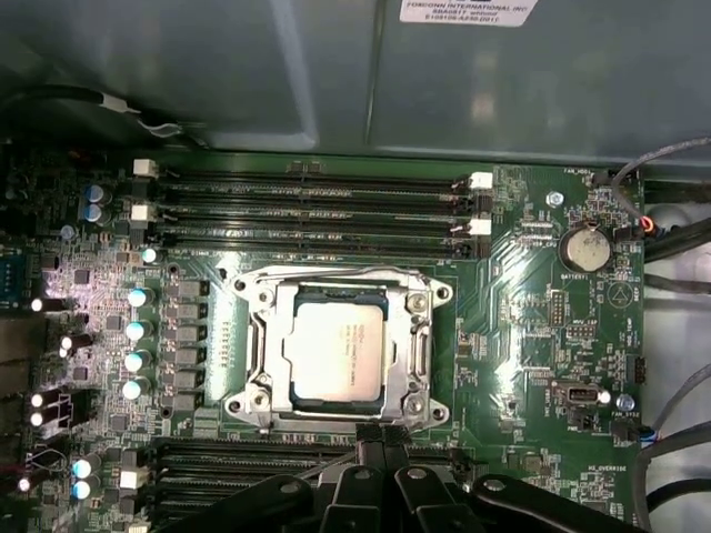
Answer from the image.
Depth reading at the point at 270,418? Approximately 20.0 centimetres
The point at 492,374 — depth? Approximately 20.4 centimetres
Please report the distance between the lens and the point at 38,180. Approximately 20.6 centimetres
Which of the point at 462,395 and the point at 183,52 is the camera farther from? The point at 462,395
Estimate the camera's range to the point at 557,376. Approximately 20.4 centimetres
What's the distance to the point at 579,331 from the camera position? Approximately 20.5 centimetres
